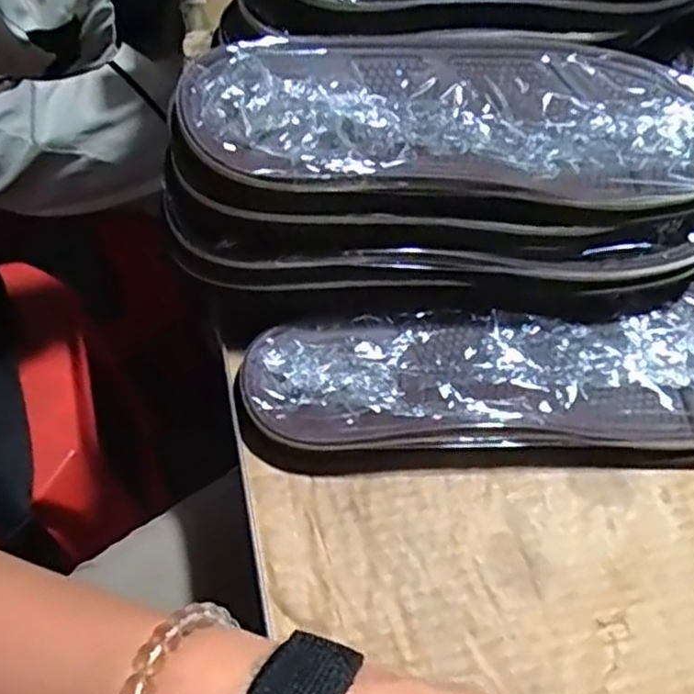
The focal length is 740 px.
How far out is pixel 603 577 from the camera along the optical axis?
330 millimetres

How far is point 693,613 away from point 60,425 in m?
0.548

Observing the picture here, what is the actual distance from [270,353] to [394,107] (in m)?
0.128

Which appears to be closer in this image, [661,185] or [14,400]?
[661,185]

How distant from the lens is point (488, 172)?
0.329 m

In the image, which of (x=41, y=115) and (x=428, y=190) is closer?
(x=428, y=190)

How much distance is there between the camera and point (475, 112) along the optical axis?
0.346 m

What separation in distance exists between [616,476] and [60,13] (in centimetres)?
38.7

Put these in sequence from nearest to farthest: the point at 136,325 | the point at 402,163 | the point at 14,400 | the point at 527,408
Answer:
the point at 402,163, the point at 527,408, the point at 14,400, the point at 136,325

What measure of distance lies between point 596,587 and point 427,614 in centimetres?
7.5

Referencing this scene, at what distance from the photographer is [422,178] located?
0.317 m

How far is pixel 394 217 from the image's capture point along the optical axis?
330 millimetres

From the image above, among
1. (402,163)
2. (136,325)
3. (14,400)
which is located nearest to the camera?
(402,163)

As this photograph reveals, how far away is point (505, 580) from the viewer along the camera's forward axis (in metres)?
0.328

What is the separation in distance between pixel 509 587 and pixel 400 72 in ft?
0.782

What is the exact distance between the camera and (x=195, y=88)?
0.306 metres

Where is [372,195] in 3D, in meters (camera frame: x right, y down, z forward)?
(0.011, -0.066, 0.317)

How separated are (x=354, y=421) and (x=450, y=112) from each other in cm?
14.9

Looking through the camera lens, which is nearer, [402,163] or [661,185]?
[402,163]

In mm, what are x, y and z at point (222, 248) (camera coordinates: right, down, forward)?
(-57, -45, 331)

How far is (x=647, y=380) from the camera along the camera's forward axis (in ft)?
1.192

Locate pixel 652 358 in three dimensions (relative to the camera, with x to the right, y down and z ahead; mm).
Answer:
(149, 5, 369)

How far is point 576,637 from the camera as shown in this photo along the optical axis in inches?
12.50
